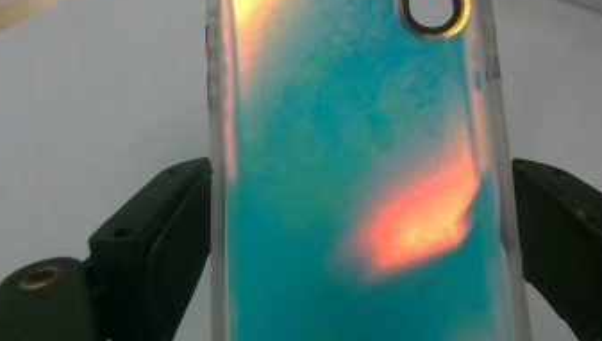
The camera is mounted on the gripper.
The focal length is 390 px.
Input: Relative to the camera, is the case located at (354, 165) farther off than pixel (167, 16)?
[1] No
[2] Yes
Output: [1]
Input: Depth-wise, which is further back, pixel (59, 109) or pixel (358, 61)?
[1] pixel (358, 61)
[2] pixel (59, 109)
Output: [2]
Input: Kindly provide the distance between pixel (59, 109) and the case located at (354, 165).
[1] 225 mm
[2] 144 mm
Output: [1]
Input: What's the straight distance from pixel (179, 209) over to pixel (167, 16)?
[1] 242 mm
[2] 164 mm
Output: [1]
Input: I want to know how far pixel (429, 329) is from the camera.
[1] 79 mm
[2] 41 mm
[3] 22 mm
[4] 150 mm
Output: [1]
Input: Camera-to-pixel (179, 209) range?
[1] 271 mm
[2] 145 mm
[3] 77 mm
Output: [3]
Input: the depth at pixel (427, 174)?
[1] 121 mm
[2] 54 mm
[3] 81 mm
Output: [3]
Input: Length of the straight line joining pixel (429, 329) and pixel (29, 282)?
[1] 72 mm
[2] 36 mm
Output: [1]
